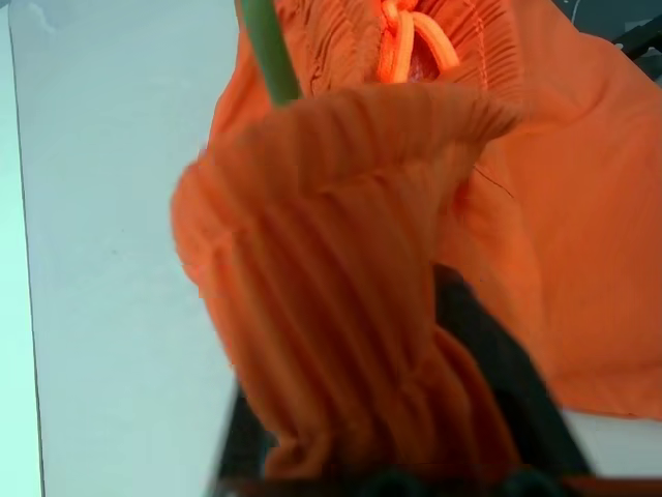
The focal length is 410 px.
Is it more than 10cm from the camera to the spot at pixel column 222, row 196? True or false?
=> false
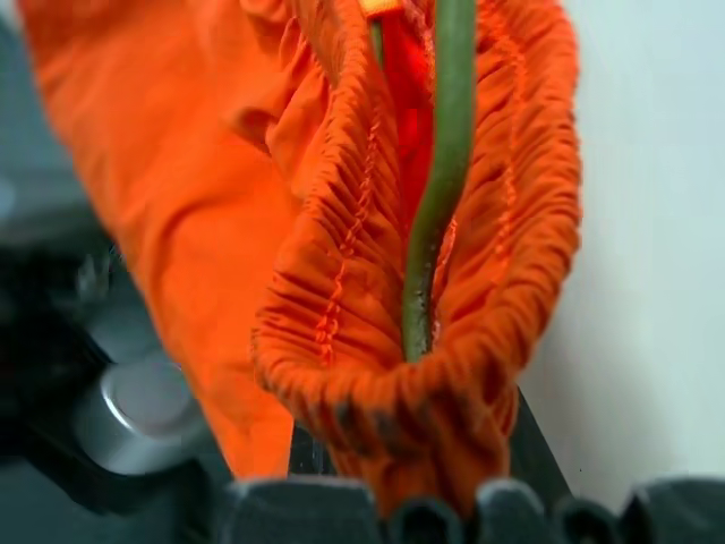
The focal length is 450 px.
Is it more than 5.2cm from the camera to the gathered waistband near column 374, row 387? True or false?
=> true
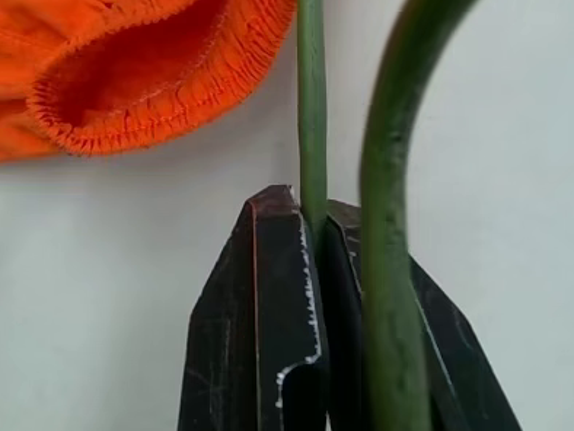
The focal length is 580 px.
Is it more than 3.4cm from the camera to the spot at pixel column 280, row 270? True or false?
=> true
